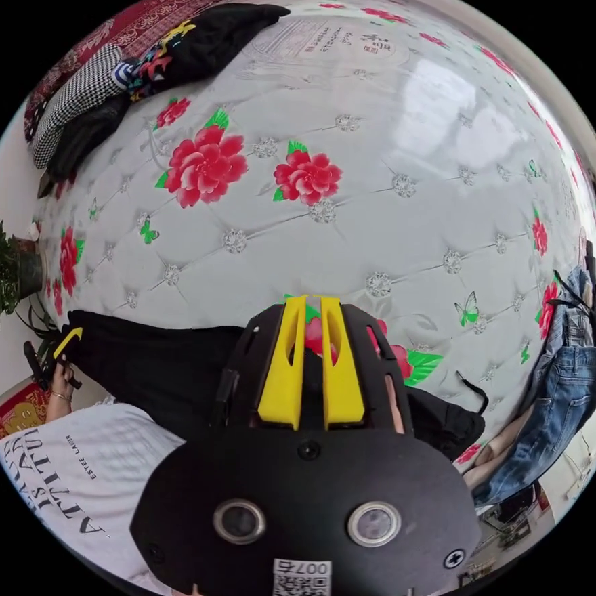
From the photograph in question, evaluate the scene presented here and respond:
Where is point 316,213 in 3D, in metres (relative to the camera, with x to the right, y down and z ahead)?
(0.030, -0.137, 0.291)

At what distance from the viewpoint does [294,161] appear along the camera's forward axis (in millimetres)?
279

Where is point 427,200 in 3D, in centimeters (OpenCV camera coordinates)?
(22.5, -17.2, 26.3)

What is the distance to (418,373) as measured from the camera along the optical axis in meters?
0.309

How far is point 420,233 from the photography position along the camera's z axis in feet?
0.901

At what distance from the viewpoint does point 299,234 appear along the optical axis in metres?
0.299

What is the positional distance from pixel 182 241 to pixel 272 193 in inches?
7.69

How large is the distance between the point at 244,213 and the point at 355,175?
199mm

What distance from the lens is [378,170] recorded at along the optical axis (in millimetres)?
266

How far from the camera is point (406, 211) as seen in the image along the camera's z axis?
0.272 meters

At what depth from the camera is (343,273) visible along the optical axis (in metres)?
0.301

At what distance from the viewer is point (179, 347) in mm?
343

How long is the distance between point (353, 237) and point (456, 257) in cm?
20.2

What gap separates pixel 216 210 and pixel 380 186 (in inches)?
11.35

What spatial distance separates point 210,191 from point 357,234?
0.276 m

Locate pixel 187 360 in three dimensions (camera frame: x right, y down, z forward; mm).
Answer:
(-229, 128, 343)

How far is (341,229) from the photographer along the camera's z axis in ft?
0.954

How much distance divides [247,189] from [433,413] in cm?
51.9
